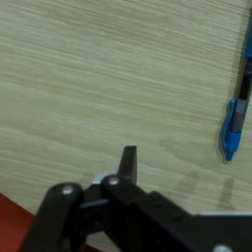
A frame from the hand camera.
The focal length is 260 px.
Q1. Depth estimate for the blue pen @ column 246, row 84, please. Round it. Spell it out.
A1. eighteen centimetres

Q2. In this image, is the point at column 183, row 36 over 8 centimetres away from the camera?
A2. yes

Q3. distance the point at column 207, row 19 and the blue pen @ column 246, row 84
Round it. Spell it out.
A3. five centimetres

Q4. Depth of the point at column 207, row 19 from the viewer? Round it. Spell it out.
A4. seventeen centimetres

